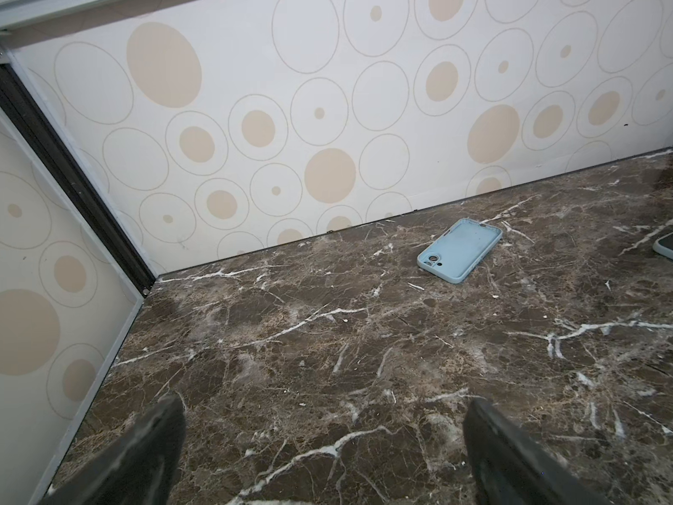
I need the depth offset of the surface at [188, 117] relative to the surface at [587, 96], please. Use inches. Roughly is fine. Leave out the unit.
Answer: -4
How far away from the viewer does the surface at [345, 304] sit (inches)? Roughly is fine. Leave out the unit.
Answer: 17
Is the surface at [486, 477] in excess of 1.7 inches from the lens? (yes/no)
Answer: yes
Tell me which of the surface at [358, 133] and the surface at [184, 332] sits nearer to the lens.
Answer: surface at [184, 332]
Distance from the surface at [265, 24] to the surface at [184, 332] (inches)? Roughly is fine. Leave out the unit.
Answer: 18
